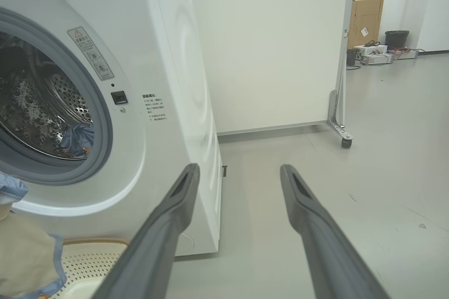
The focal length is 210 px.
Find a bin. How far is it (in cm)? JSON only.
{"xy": [396, 37], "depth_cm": 248.9}
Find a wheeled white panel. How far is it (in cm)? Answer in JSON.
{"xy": [269, 63], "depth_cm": 92.5}
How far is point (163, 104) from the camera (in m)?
0.336
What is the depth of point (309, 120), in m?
1.085
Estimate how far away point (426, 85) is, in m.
1.578
